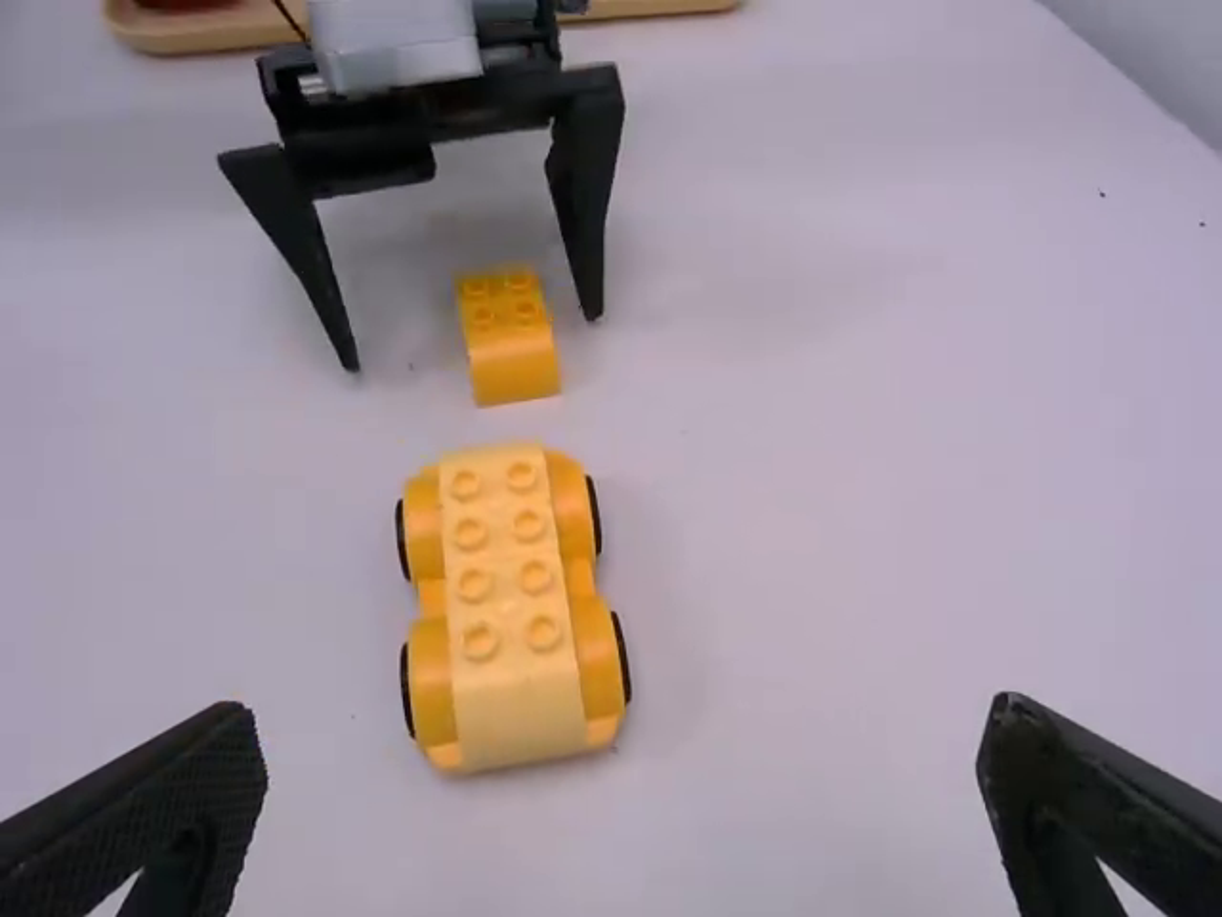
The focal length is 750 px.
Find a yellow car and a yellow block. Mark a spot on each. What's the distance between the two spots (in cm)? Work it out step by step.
Yellow car: pixel (510, 660), depth ≈ 18.8 cm
Yellow block: pixel (506, 323), depth ≈ 27.6 cm
Gap in the image plane ≈ 10.2 cm
Depth gap = 27.6 - 18.8 = 8.8 cm
Total distance = √(gap in the image plane² + depth gap²) = √(10.2² + 8.8²) = 13.5 cm
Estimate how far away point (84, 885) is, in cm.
6.6
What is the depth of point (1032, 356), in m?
0.311
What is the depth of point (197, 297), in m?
0.308
